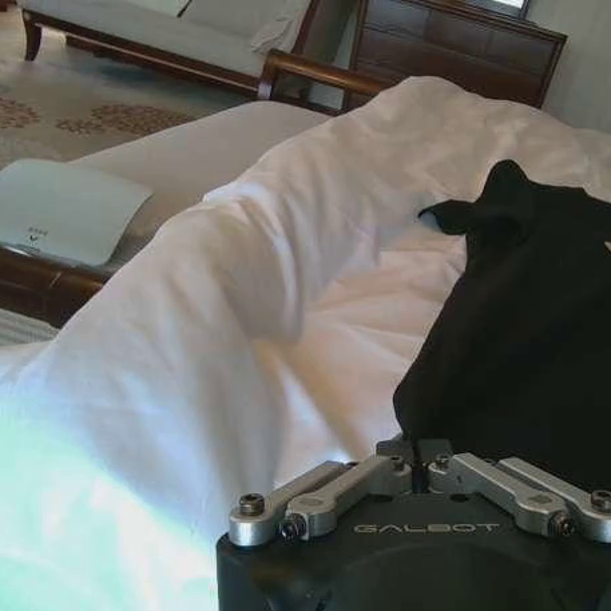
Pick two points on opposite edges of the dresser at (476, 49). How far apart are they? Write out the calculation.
Physical size ≈ 112.8 cm
Endpoints: (358, 28), (555, 64)
Size in the image = √((555 - 358)² + (64 - 28)²) = 200 px
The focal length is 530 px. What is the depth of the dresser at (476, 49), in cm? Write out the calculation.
Depth = focal length · physical size / size in the image = 530 · 112.8 / 200 = 298.9 cm
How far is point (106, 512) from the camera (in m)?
0.227
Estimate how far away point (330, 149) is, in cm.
59.8
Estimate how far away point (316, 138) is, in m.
0.633
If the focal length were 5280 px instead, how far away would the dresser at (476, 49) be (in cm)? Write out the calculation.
Depth = focal length · physical size / size in the image = 5280 · 112.8 / 200 = 2977.9 cm
